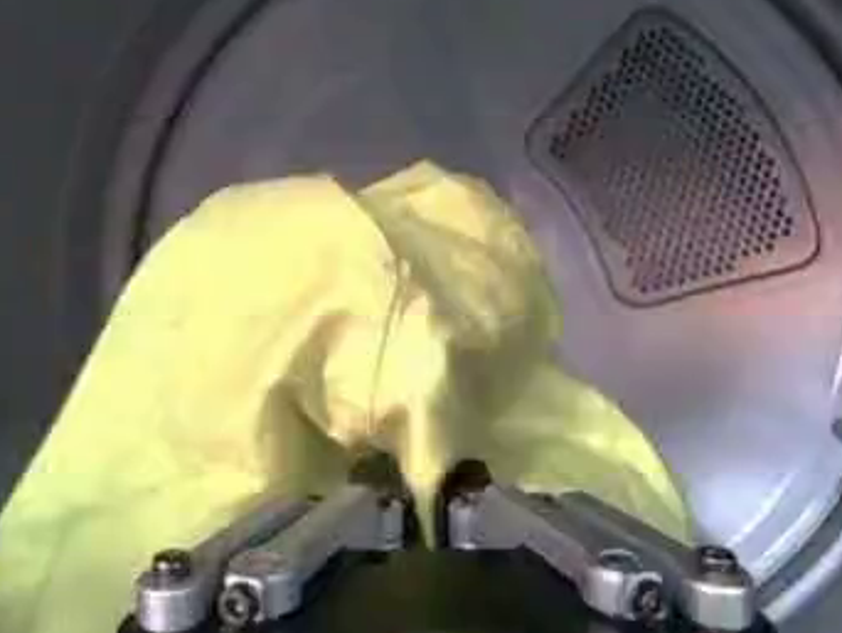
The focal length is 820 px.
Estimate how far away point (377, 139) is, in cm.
72.2
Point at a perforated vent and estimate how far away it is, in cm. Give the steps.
Pixel: (675, 237)
Edge pixels: (600, 55), (739, 279)
Size in the image = sqrt((739 - 600)^2 + (279 - 55)^2) = 264 px
Physical size ≈ 21.6 cm
Distance = focal length * physical size / size in the image = 820 * 21.6 / 264 = 67.1 cm
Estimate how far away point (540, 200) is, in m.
0.704
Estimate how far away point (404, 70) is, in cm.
71.5
